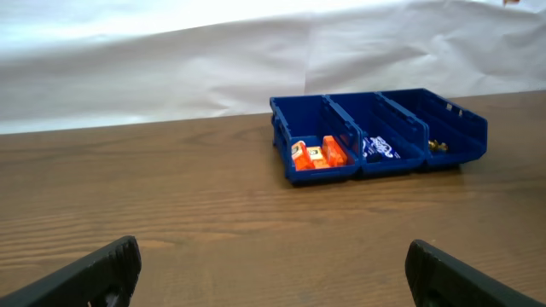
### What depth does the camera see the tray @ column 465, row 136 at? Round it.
~42 cm.

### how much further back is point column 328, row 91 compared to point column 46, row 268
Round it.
~34 cm.

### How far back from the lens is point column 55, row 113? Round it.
~55 cm.

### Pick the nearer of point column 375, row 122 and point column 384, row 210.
Point column 384, row 210.

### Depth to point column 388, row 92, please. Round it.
~51 cm.

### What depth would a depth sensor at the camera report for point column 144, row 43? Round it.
~51 cm.

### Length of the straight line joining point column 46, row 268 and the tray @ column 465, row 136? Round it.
~57 cm.

